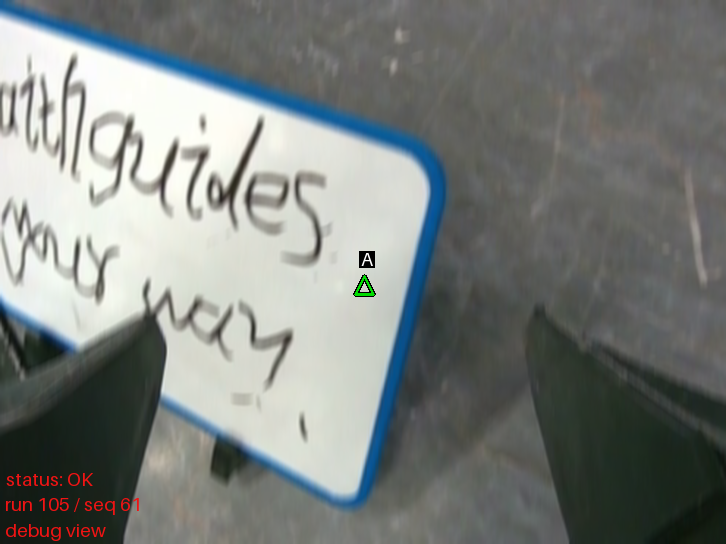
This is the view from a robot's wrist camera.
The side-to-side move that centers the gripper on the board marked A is 7 millimeters to the right.
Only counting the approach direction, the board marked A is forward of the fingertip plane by 84 millimeters.
